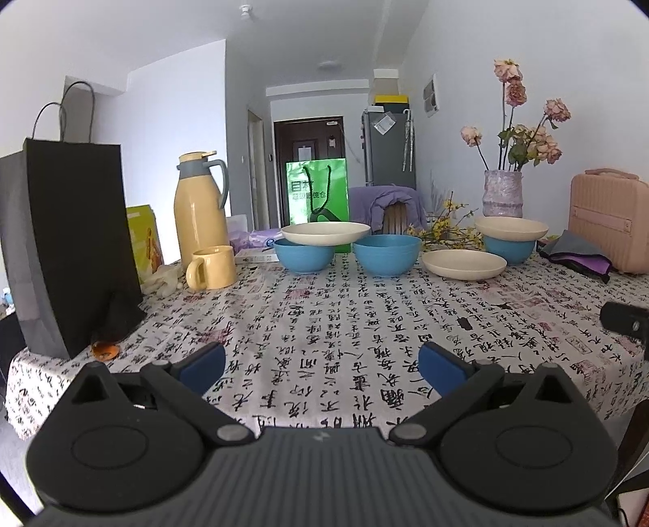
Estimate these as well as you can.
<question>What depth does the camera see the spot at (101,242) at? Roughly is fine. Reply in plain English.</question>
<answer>The spot at (101,242) is at a depth of 42 centimeters.</answer>
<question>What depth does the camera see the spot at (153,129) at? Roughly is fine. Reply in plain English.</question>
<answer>The spot at (153,129) is at a depth of 273 centimeters.</answer>
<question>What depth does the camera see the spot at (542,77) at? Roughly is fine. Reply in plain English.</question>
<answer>The spot at (542,77) is at a depth of 80 centimeters.</answer>
